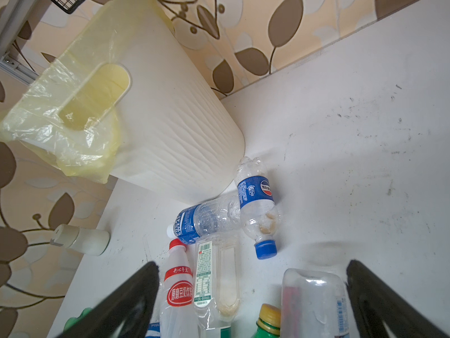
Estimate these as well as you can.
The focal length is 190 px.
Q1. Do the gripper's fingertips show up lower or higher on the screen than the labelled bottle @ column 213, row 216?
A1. The gripper's fingertips are lower in the photo.

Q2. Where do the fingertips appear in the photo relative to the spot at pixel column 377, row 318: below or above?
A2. In the photo, the fingertips are above the spot at pixel column 377, row 318.

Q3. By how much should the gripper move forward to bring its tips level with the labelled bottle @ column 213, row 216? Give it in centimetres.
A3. It's 18.2 cm.

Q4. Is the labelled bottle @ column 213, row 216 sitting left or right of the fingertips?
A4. The labelled bottle @ column 213, row 216? left.

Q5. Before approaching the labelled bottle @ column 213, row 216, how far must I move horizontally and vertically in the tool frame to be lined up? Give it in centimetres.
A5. It's 6.3 cm to the left and 12.2 cm down in the gripper's frame.

